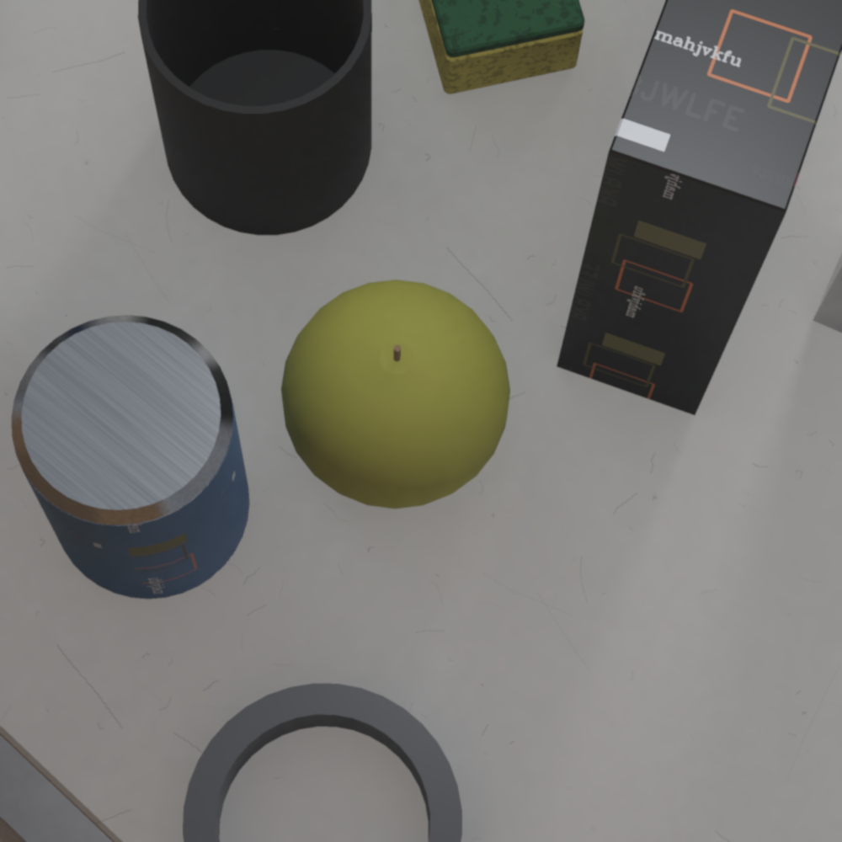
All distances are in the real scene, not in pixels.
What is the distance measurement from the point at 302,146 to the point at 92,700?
218mm

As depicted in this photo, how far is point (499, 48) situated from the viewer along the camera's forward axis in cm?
84.9

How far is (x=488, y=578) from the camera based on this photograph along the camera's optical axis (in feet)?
2.667

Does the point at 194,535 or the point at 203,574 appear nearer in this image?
the point at 194,535

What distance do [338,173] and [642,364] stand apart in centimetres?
13.9

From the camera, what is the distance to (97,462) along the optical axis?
70.9 cm

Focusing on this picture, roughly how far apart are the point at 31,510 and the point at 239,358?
9.9 cm

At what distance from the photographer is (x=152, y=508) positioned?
706 millimetres

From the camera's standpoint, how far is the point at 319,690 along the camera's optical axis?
2.538 feet

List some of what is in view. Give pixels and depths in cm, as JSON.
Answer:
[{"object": "can", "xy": [134, 455], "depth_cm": 71.0}]

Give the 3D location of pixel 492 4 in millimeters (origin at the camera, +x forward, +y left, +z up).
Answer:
(848, -28, 164)

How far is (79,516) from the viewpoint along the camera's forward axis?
0.707 metres

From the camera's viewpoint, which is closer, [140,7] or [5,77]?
[140,7]

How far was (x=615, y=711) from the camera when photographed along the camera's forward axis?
798mm

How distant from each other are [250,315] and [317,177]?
0.064m

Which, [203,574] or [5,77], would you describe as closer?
[203,574]

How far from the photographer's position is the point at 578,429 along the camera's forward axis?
83.2 cm

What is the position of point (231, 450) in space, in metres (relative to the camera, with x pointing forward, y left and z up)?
(0.724, 0.064, -0.010)
